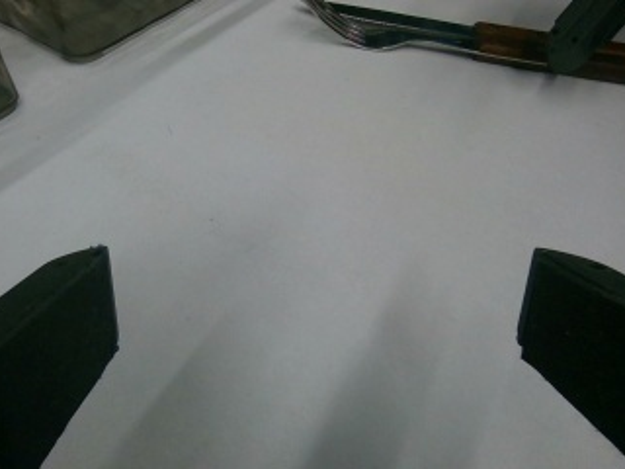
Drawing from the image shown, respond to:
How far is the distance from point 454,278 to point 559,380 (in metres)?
0.07

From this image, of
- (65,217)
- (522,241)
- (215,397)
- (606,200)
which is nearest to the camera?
(215,397)

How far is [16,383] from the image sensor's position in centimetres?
5.7

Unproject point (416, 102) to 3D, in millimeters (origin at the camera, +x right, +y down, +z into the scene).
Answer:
(51, -65, 213)

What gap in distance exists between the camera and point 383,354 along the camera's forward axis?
0.13m

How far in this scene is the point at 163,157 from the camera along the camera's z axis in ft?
0.53

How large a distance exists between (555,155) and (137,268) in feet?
0.63

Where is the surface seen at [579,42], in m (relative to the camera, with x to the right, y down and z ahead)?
(0.136, -0.099, 0.227)

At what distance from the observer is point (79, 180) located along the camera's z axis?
0.486 feet

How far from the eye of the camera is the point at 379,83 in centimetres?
21.8

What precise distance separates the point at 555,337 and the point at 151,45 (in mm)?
208

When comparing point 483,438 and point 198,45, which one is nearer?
point 483,438

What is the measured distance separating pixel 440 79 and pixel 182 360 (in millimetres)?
193

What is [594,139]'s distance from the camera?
0.22 meters

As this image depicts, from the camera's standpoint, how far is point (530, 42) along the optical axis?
254mm

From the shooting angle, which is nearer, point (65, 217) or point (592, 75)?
point (65, 217)

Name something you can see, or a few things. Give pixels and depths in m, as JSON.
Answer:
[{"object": "fork", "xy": [354, 24], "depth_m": 0.237}]

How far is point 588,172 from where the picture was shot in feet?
0.67
